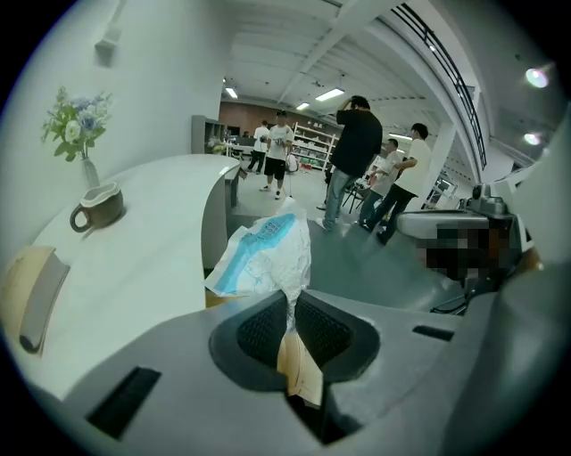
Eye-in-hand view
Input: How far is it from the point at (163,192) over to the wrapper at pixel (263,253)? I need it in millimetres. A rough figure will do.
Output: 378
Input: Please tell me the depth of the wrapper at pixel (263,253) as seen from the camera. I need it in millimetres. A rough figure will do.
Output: 110
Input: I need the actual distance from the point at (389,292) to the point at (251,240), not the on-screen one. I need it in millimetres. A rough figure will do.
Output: 1557
